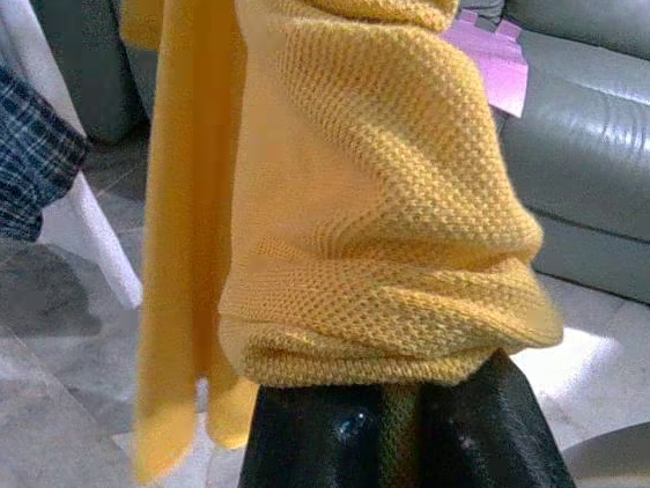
(1) Guess how far the point at x=536, y=475 is from the lens. In cm, please. Leave out the unit.
Solution: 5.4
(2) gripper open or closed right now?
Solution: It looks closed on the fabric, or nearly so.
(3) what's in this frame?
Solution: A wrist camera view of a bunched yellow knit garment hanging in front of dark gripper fingers, with a grey sofa and a tiled floor behind it.
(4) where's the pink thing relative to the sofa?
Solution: The pink item is on the grey sofa.
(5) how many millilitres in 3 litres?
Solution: 3000 mL
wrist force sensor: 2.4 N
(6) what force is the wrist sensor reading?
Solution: 2.4 N
